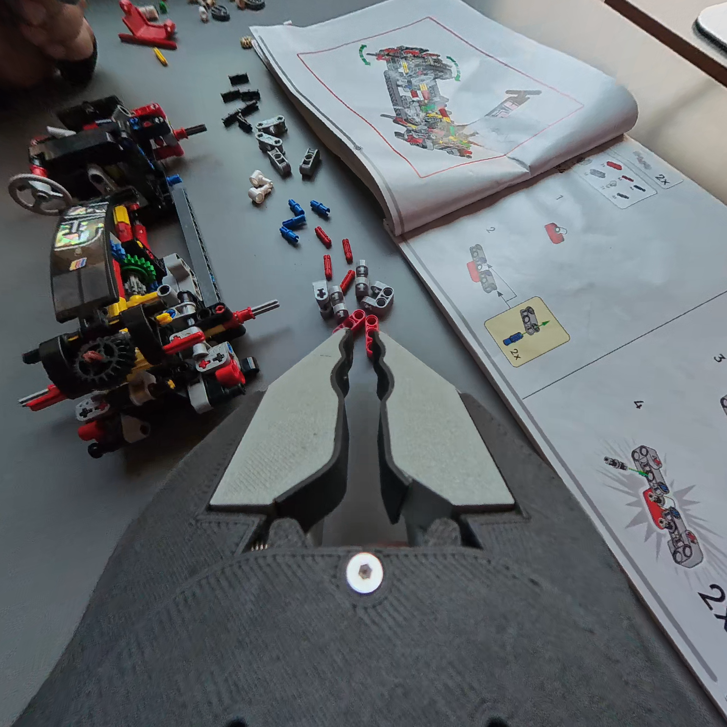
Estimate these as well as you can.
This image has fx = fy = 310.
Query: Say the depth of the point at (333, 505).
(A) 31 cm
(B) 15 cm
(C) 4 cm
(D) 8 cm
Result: (D) 8 cm
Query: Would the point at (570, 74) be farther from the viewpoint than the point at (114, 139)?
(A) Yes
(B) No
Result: (A) Yes
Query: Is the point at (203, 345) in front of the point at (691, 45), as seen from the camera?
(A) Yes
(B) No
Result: (A) Yes
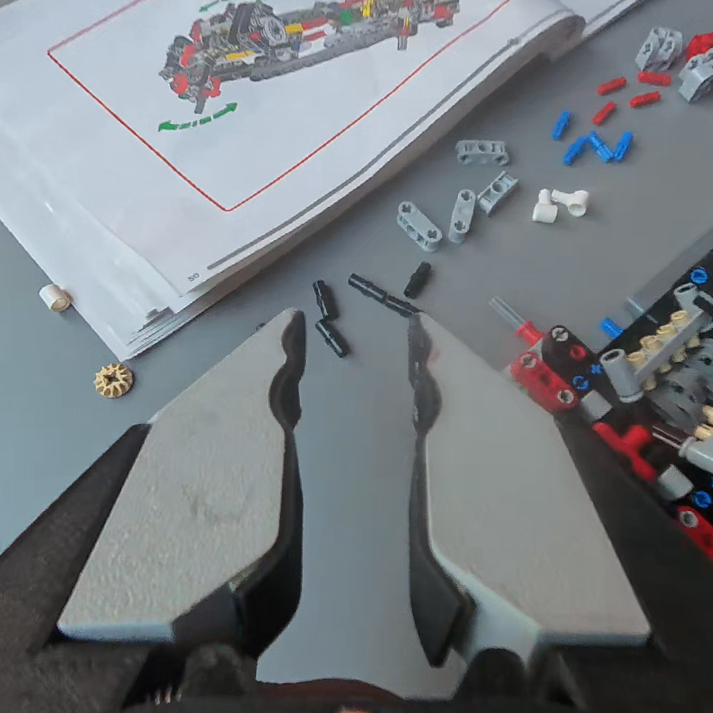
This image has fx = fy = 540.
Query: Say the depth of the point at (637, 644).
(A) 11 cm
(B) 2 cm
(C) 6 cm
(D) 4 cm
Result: (C) 6 cm
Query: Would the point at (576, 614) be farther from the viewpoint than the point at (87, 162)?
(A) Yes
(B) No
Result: (B) No
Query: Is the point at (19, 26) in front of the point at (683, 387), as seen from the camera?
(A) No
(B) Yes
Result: (A) No
